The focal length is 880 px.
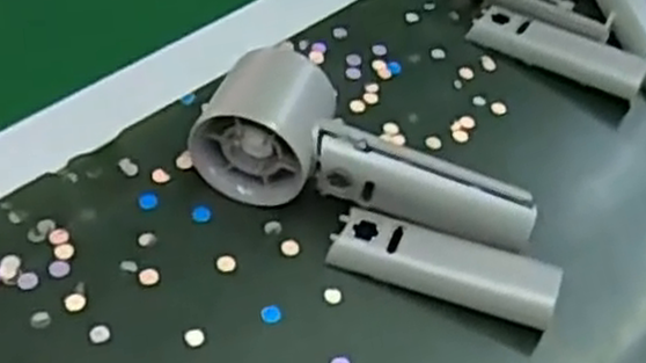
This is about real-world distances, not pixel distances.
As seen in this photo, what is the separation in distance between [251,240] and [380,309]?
0.068m

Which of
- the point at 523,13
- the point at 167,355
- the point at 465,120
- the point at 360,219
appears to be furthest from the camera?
the point at 523,13

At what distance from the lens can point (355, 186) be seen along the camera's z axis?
1.345ft

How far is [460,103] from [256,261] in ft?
0.527

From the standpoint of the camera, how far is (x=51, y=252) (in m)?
0.401

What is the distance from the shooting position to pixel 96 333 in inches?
14.75

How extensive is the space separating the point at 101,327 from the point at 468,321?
0.161 metres

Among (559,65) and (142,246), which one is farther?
(559,65)

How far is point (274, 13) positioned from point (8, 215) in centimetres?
20.3

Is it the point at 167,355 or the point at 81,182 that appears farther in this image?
the point at 81,182

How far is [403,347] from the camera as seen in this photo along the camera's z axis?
38.5 cm

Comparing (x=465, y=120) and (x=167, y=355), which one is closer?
(x=167, y=355)

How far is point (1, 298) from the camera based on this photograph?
383mm

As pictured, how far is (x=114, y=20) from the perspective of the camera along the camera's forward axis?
2.972 feet

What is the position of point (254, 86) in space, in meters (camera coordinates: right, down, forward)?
(-0.031, -0.043, 0.402)

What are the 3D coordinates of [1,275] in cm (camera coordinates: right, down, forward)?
(-14.1, 4.1, 39.1)

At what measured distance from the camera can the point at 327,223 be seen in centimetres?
42.1

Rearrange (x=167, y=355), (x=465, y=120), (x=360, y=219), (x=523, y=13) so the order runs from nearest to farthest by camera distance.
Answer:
(x=167, y=355)
(x=360, y=219)
(x=465, y=120)
(x=523, y=13)

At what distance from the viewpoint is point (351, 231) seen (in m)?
0.411

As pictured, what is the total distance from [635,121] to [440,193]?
6.69 inches

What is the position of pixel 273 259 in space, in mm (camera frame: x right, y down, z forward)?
(-23, 36, 411)

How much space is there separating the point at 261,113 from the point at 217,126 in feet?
0.088

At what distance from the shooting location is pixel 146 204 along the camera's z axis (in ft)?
1.387
